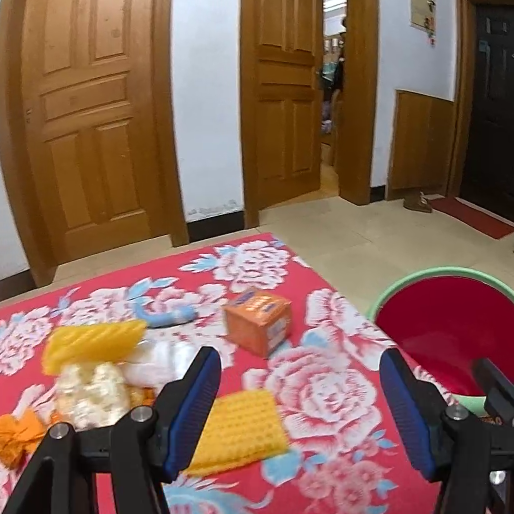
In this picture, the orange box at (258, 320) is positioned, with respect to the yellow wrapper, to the right.
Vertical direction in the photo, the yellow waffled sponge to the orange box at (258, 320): up.
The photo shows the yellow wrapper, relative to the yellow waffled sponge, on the left.
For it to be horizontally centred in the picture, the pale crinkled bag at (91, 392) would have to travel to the right.
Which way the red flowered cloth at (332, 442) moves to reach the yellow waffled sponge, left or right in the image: left.
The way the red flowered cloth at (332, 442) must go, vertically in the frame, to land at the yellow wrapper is up.
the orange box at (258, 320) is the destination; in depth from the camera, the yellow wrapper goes farther
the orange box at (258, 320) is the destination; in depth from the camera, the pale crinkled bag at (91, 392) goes farther
